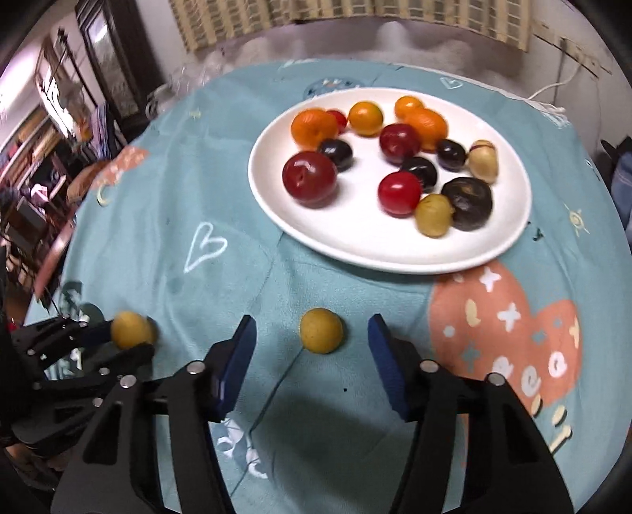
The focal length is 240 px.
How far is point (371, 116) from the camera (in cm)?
21.1
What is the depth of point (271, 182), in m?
0.196
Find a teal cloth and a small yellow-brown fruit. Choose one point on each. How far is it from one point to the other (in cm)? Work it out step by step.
Teal cloth: pixel (312, 436), depth ≈ 11.5 cm
Small yellow-brown fruit: pixel (321, 331), depth ≈ 13.0 cm
Difference across the image ≈ 6.4 cm
Depth difference = 13.0 - 11.5 = 1.5 cm
Straight-line distance = √(difference across the image² + depth difference²) = √(6.4² + 1.5²) = 6.6 cm
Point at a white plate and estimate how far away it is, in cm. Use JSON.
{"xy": [352, 231], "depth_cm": 17.5}
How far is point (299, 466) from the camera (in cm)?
10.5
